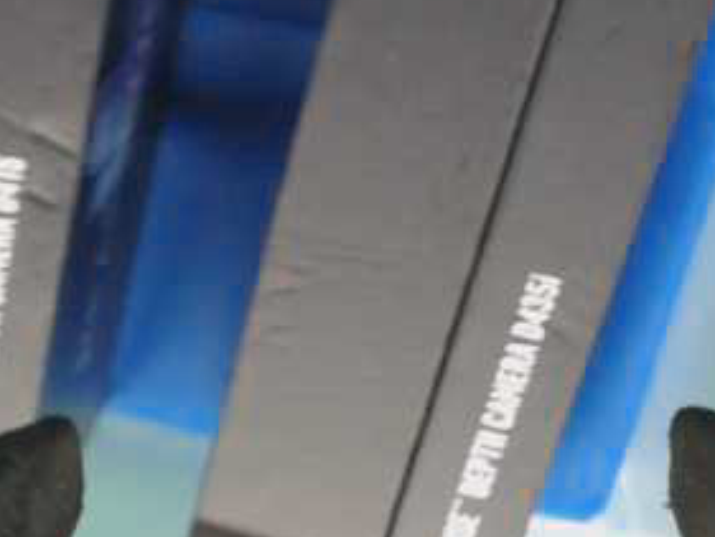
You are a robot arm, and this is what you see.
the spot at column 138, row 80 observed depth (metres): 0.284
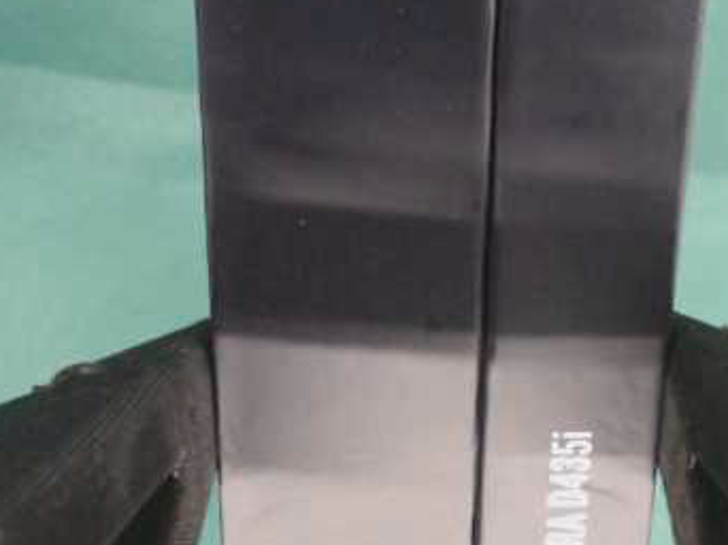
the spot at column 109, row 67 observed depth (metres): 0.327
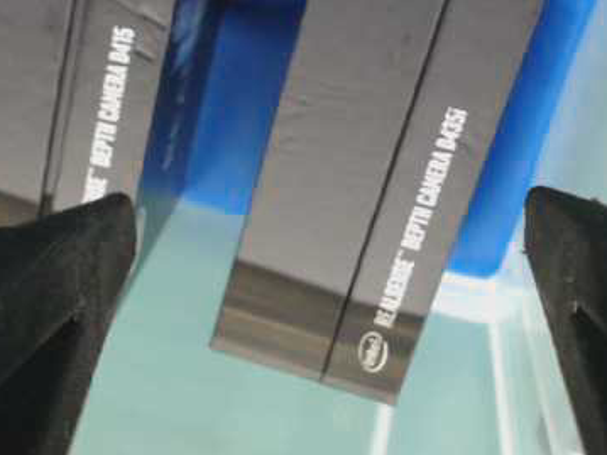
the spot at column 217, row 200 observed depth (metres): 0.372
